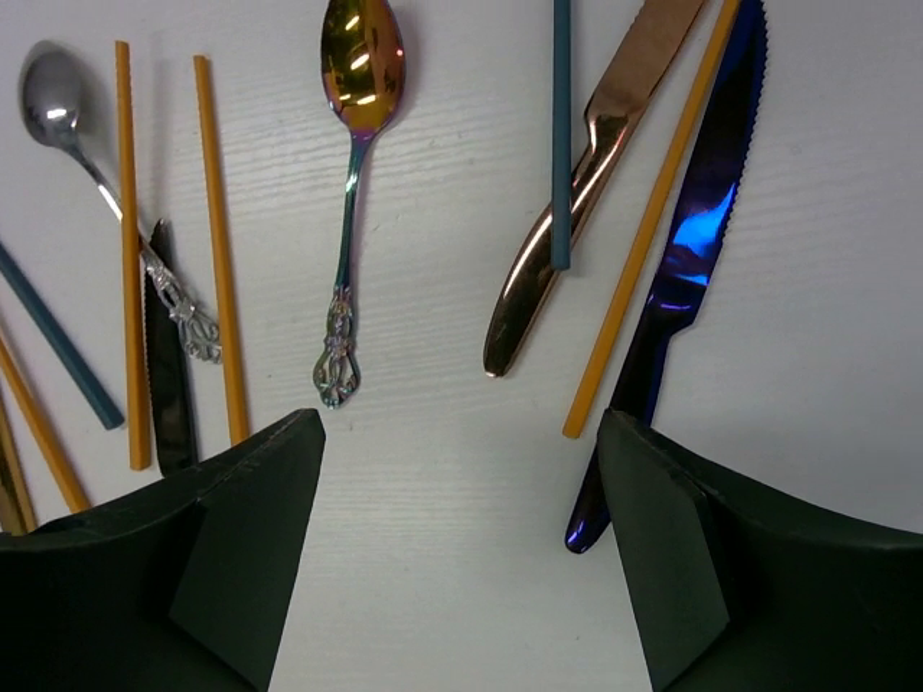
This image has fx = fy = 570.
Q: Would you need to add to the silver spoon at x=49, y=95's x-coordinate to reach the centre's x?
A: Yes.
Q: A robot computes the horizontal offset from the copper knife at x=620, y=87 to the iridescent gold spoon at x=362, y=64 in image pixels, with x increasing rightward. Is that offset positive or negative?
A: Negative.
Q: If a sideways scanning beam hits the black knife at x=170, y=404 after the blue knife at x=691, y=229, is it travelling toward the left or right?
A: Left.
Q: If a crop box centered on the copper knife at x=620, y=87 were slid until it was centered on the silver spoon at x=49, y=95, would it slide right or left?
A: Left.
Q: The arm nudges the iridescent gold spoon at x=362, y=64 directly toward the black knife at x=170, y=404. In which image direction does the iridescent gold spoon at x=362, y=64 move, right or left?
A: Left.
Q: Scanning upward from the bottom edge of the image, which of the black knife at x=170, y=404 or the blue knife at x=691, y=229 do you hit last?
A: The blue knife.
